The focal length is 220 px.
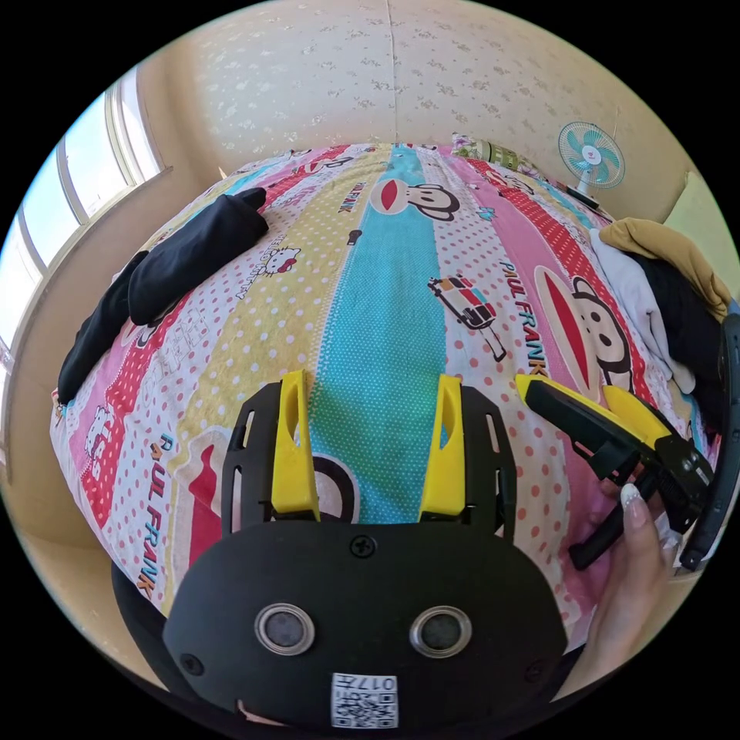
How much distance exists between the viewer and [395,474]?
0.444 feet

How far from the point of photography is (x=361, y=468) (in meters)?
0.138

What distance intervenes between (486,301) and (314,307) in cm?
17.8

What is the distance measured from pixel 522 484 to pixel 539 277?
26.9cm

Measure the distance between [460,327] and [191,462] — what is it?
261mm

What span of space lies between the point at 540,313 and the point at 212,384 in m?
0.349

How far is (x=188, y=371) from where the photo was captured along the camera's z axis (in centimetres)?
17.2

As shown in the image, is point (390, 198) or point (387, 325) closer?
point (387, 325)

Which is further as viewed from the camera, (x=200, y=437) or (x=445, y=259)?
(x=445, y=259)

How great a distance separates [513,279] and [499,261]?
0.037m

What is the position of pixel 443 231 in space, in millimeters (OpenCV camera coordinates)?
(103, -217, 271)

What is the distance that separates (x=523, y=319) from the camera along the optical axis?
0.196m

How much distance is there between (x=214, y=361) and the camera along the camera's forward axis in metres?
0.176

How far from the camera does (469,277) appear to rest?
224 millimetres

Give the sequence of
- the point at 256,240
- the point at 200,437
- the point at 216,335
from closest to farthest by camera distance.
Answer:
the point at 200,437
the point at 216,335
the point at 256,240

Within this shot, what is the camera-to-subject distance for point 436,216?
0.962ft

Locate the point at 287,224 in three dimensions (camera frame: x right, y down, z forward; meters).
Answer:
(-0.145, -0.256, 0.295)

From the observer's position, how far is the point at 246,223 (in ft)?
0.816

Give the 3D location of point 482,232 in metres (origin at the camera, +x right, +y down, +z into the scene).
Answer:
(0.175, -0.233, 0.278)

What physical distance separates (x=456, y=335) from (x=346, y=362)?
10.1 centimetres

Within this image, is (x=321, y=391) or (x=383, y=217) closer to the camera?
(x=321, y=391)

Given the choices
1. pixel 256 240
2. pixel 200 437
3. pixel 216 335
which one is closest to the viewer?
pixel 200 437

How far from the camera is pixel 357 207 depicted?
306mm
